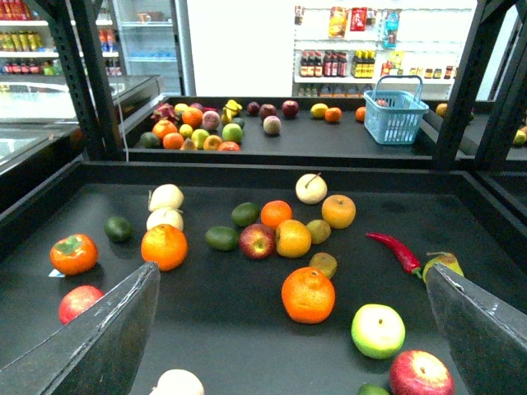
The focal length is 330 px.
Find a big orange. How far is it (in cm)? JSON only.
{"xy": [307, 294], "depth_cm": 56.1}
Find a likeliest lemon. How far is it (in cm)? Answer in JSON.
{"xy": [319, 110], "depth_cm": 181.6}
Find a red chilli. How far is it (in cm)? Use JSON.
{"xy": [396, 250], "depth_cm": 76.1}
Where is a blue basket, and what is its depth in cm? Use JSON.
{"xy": [396, 115], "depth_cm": 138.2}
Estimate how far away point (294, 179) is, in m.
1.032
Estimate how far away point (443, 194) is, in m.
1.014
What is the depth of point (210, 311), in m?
0.622
